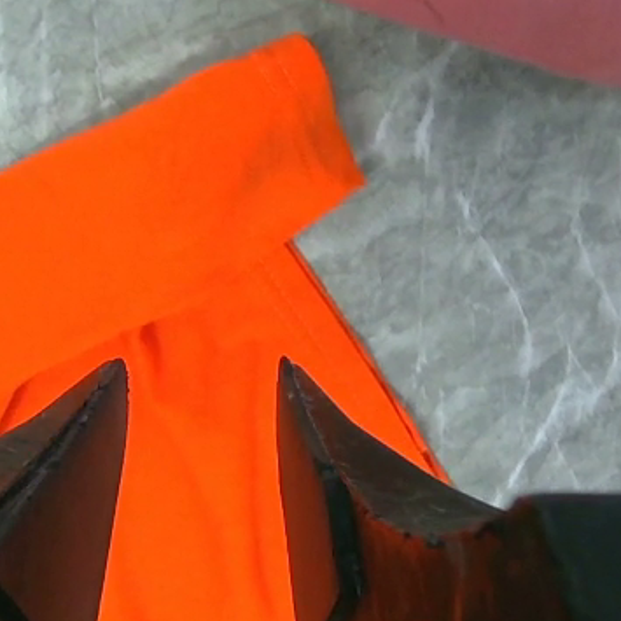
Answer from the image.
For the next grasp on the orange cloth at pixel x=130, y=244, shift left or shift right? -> Left.
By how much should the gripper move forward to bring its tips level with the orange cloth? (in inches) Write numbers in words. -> Four inches.
